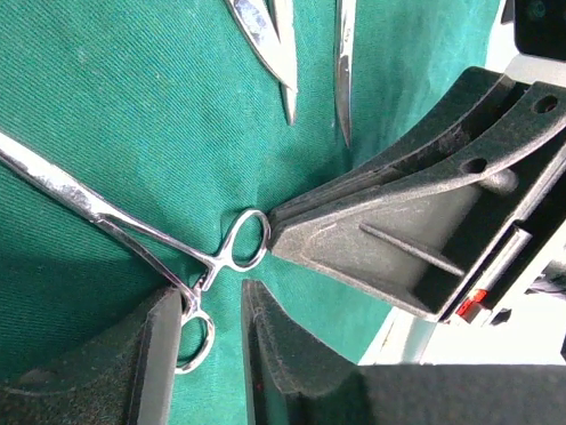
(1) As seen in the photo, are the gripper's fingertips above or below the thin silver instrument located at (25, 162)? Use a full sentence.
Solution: In the photo, the gripper's fingertips are below the thin silver instrument located at (25, 162).
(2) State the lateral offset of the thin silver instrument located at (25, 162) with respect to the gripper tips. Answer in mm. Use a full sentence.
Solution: The horizontal offset in the image from the tool tip to the thin silver instrument located at (25, 162) is 35 mm to the left.
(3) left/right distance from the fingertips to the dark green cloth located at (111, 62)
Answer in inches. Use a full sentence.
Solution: The lateral offset of the dark green cloth located at (111, 62) from the gripper fingertips is 0.8 in to the left.
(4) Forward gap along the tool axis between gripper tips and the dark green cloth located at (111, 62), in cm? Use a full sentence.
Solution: The approach depth from the fingertips to the dark green cloth located at (111, 62) is about 1.0 cm.
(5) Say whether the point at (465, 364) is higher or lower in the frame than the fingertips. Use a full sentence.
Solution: The point at (465, 364) is lower in the frame.
